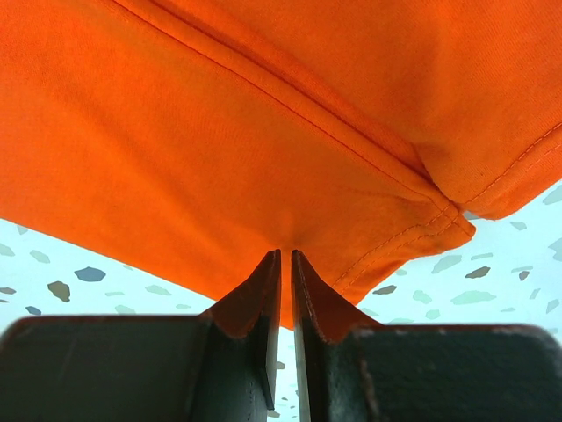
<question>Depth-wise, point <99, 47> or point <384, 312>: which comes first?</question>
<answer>point <99, 47></answer>
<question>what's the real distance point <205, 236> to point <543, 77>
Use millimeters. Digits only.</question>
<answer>141</answer>
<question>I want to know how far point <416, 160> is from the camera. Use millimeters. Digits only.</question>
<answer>129</answer>
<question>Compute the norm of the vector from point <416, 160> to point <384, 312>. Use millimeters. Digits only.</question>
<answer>110</answer>
